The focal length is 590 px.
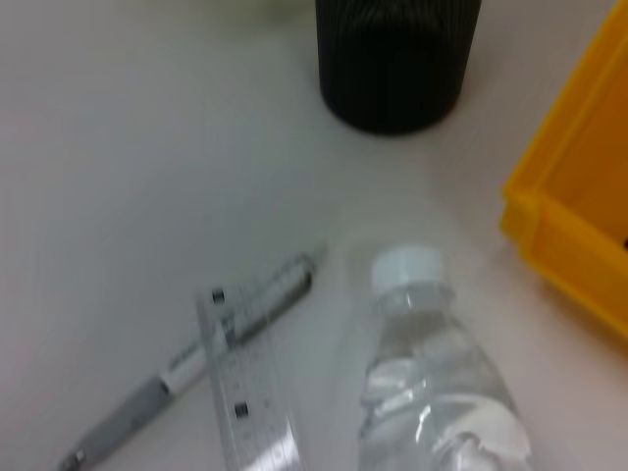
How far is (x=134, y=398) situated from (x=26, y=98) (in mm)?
198

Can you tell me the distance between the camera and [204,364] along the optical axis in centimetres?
25.7

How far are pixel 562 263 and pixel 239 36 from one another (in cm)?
23.3

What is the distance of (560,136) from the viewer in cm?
22.4

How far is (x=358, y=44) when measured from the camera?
0.278 meters

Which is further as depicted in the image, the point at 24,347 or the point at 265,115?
the point at 265,115

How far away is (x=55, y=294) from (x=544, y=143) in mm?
227

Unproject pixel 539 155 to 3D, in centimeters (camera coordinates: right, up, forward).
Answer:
(8.2, 3.1, 22.5)

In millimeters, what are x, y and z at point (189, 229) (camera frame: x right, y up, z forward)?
(-66, 4, 298)

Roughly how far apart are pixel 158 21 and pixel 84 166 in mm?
113

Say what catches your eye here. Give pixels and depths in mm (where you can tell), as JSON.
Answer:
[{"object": "ruler", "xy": [246, 402], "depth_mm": 252}, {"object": "bottle", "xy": [432, 384]}, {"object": "pen holder", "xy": [397, 59], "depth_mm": 278}, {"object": "yellow can", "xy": [579, 196], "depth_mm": 285}]

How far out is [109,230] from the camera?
30.0 cm

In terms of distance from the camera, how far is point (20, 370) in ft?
0.877

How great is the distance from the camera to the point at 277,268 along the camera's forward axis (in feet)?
0.935

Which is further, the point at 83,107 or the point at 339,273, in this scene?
the point at 83,107

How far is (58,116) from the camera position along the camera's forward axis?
33.9 cm

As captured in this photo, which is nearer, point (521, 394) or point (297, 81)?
point (521, 394)

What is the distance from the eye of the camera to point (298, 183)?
30.8 centimetres
